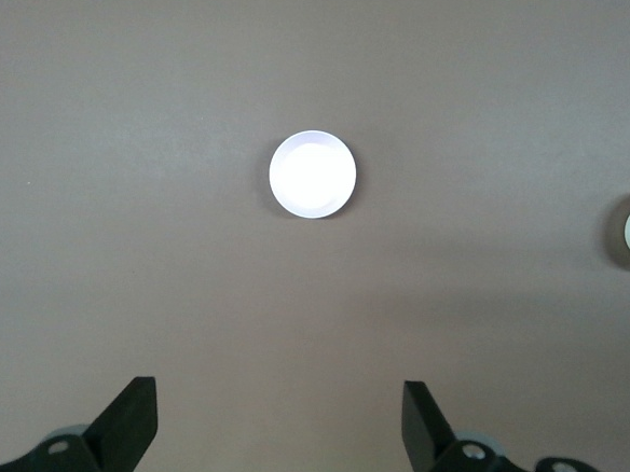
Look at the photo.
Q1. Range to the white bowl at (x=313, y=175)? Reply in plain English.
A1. Depth: 621 millimeters.

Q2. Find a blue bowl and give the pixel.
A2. I'd need a view that shows the blue bowl, and this one doesn't.

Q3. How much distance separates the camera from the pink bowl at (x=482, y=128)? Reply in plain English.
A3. I'd need a view that shows the pink bowl, and this one doesn't.

